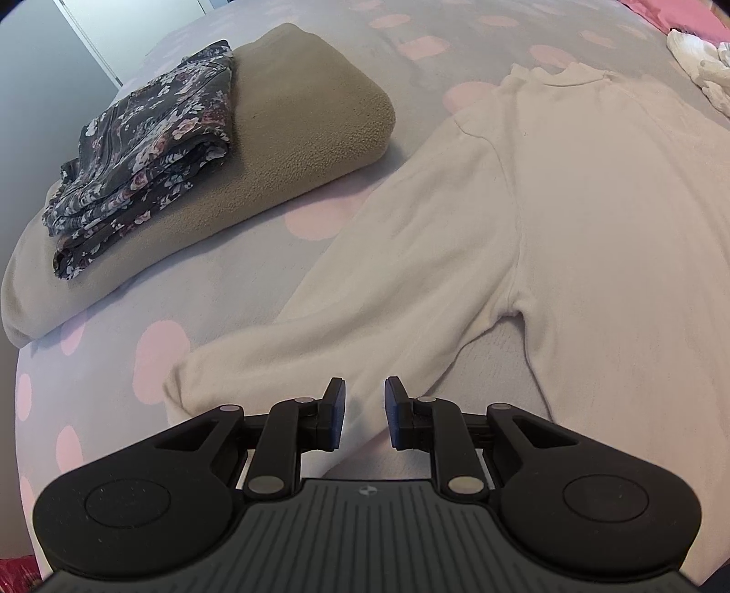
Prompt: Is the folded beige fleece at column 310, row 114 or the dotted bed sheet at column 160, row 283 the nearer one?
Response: the folded beige fleece

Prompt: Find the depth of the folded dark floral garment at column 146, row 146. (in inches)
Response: about 7.9 inches

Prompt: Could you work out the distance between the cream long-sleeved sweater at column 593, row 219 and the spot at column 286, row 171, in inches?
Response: about 9.2 inches

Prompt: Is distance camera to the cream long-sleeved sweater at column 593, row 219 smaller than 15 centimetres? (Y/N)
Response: N

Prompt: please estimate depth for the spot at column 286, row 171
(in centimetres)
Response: about 23.4 centimetres

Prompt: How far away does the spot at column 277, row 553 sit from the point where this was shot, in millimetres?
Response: about 43 millimetres

